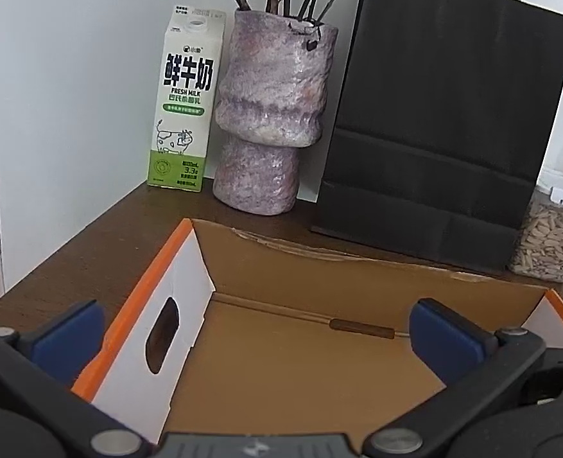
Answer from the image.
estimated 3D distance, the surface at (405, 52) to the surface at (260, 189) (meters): 0.240
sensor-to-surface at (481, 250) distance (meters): 0.563
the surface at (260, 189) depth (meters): 0.591
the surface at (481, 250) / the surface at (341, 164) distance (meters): 0.207
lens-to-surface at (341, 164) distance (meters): 0.556
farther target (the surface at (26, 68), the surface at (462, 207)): surface at (26, 68)
